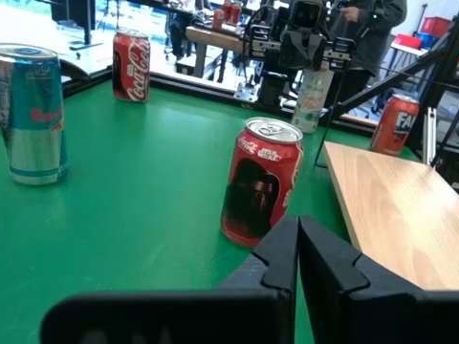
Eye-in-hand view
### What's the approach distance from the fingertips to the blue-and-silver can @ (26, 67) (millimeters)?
203

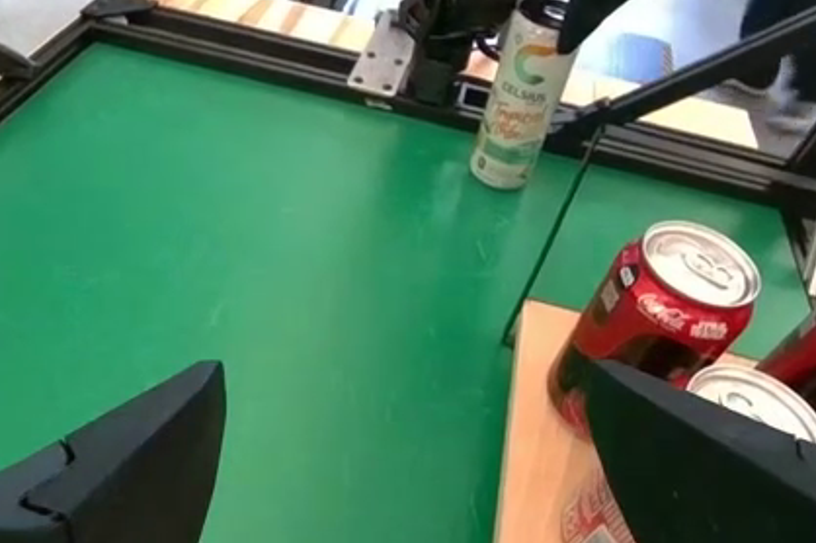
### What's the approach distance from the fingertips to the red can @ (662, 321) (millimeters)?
167

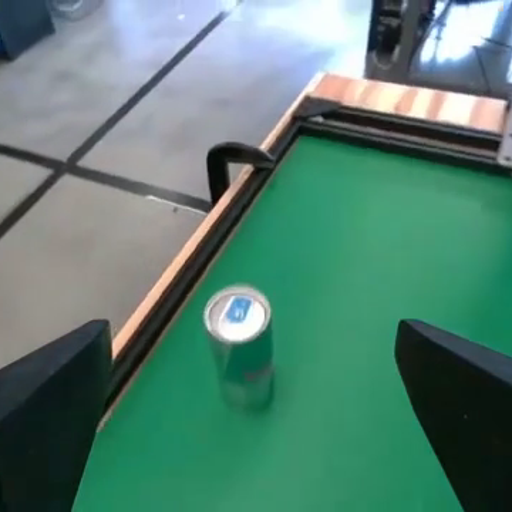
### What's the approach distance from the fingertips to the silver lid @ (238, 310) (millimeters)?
229

